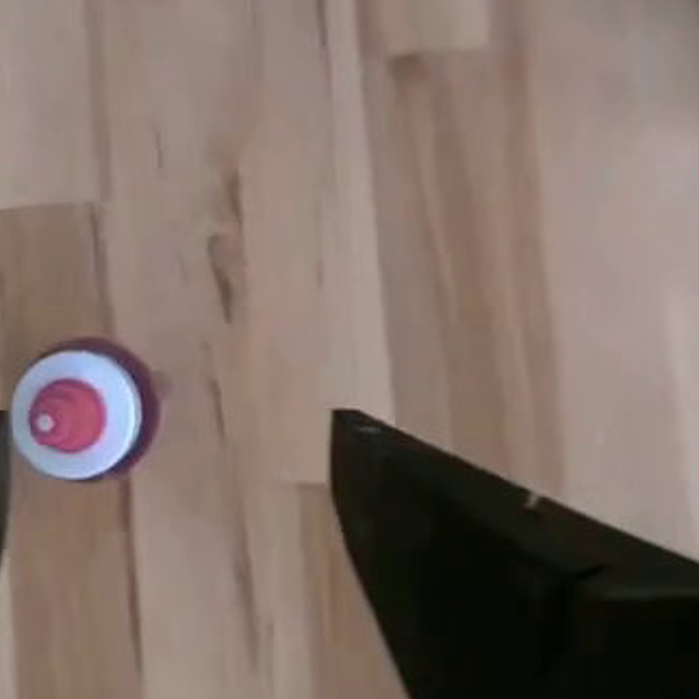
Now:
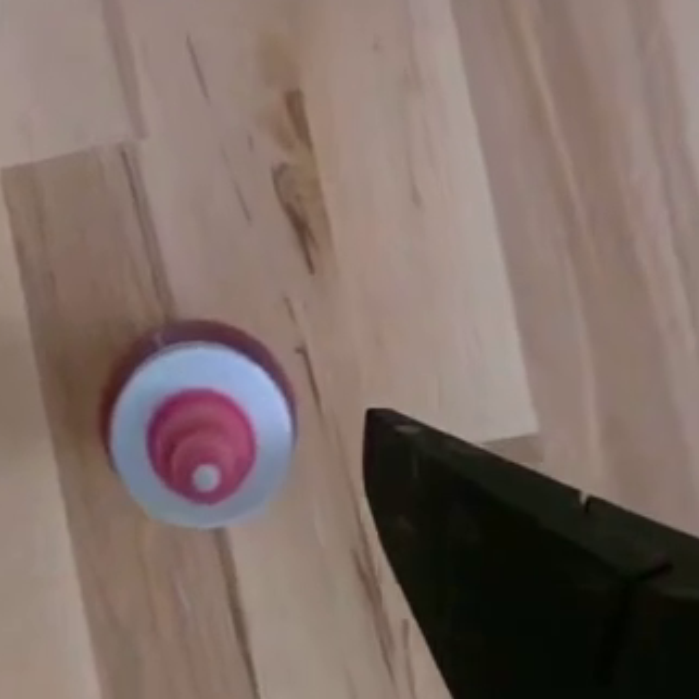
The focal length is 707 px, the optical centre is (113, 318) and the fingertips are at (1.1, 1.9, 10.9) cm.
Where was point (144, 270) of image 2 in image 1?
[96, 305]
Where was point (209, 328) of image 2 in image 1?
[141, 359]
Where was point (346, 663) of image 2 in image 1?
[218, 648]
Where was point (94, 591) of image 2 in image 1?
[19, 563]
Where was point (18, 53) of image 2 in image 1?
[21, 121]
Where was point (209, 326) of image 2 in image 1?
[141, 357]
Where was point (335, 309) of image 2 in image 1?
[244, 357]
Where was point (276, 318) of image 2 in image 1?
[197, 358]
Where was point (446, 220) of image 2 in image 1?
[342, 296]
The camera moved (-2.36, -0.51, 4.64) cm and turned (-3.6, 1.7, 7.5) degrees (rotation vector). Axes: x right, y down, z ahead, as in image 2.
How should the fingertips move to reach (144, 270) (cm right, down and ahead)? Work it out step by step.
Match in image 1: (96, 305)
Lens distortion: small
Corrected for the turn = (96, 305) rotated by (3.6, -1.7, -7.5) degrees = (70, 264)
Shift in x = 70 - 144 = -74 px
Pixels from centre = 70 - 113 = -43 px
Depth = (focal length × move right - pixels from centre × move ahead) / shift = (707 × (-2.36) - (-43) × 4.64) / (-74) = (-1668.52 - (-199.52)) / (-74) = -1469 / (-74) = 19.9 cm
Right of the camera = (x - centre x) × depth / focal length = (144 - 113) × 19.9 / 707 = 0.9 cm
Down from the camera = (y - centre y) × depth / focal length = (270 - 318) × 19.9 / 707 = -1.4 cm
Offset = (right, down, depth) - fingertips = (0.9, -1.4, 19.9) - (1.1, 1.9, 10.9) = (-0.2, -3.3, 9.0) cm
Between the fingers? no
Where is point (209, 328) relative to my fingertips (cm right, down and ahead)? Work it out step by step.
Match in image 1: (141, 359)
Lens distortion: small
Corrected for the turn = (141, 359) rotated by (3.6, -1.7, -7.5) degrees = (122, 312)
Shift in x = 122 - 209 = -87 px
Pixels from centre = 122 - 113 = 9 px
Depth = (focal length × move right - pixels from centre × move ahead) / shift = (707 × (-2.36) - 9 × 4.64) / (-87) = (-1668.52 - 41.76) / (-87) = -1710.28 / (-87) = 19.7 cm
Right of the camera = (x - centre x) × depth / focal length = (209 - 113) × 19.7 / 707 = 2.7 cm
Down from the camera = (y - centre y) × depth / focal length = (328 - 318) × 19.7 / 707 = 0.3 cm
Offset = (right, down, depth) - fingertips = (2.7, 0.3, 19.7) - (1.1, 1.9, 10.9) = (1.6, -1.6, 8.8) cm
Between the fingers? no
